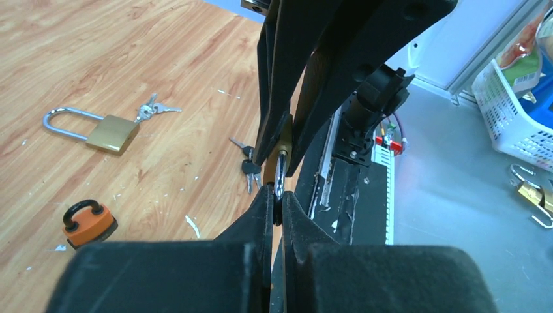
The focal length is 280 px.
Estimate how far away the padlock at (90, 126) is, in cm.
37.5
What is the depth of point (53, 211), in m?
0.316
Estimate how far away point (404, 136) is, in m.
0.560
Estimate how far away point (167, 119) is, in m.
0.440
